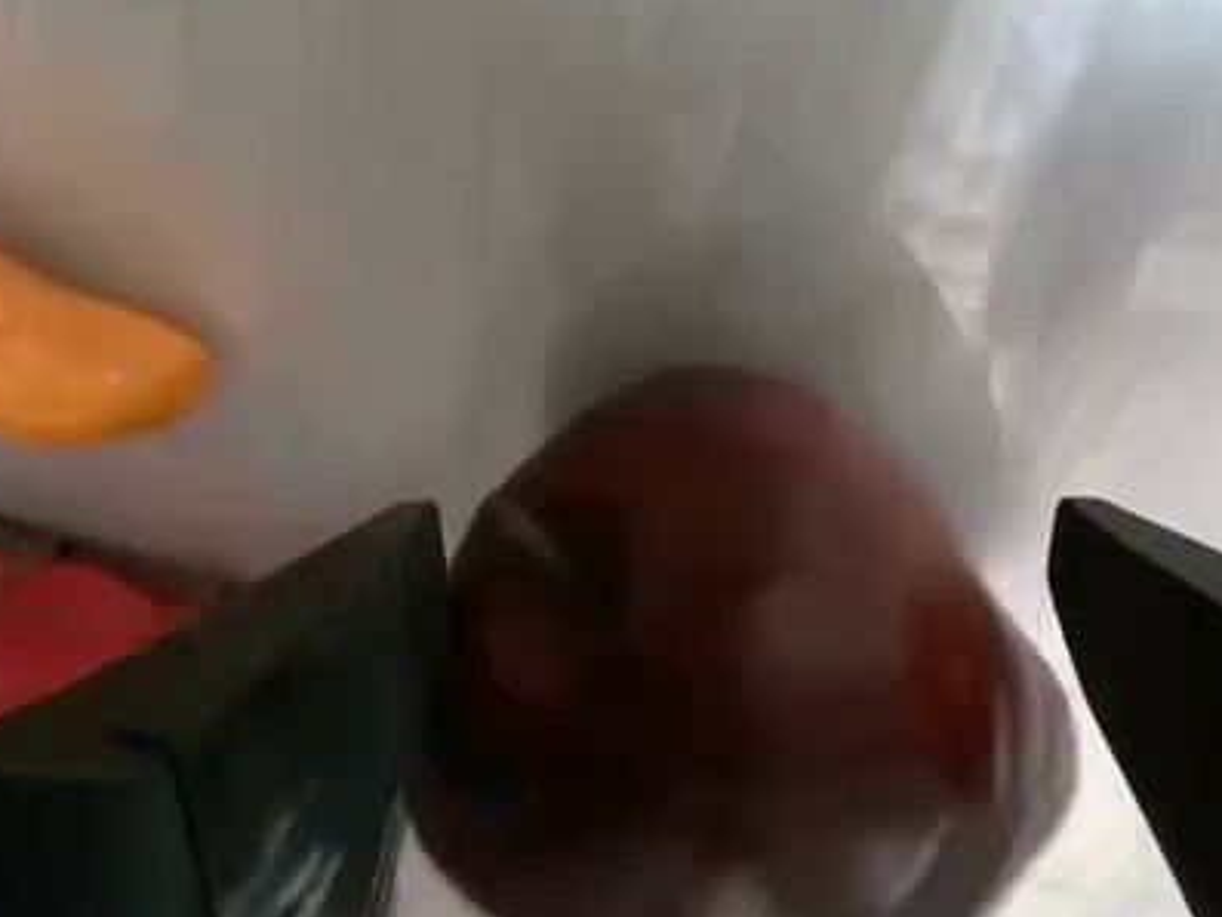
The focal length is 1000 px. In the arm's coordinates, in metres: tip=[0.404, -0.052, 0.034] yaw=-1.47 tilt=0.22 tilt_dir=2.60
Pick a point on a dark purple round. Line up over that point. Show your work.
Dark purple round: pixel (734, 650)
Spot straight below the gripper: (750, 549)
Error right in the picture ≈ -0.001 m
Error up in the picture ≈ 0.001 m
Picture right, in the arm's axes = (cos(yaw), sin(yaw)) = (cos(-1.47), sin(-1.47)) = (0.101, -0.995)
Picture up, in the arm's axes = (-sin(yaw), cos(yaw)) = (0.995, 0.101)
Move = error right · picture right + error up · picture up = -0.001 · (0.101, -0.995) + 0.001 · (0.995, 0.101) = (0.001, 0.001) m
Goal = tip + move = (0.404, -0.052) + (0.001, 0.001) = (0.405, -0.051) m
Length of the move = √(0.001² + 0.001²) = 0.001 m
Lined up already (within 0.02 m)? 0.001 < 0.02, so yes
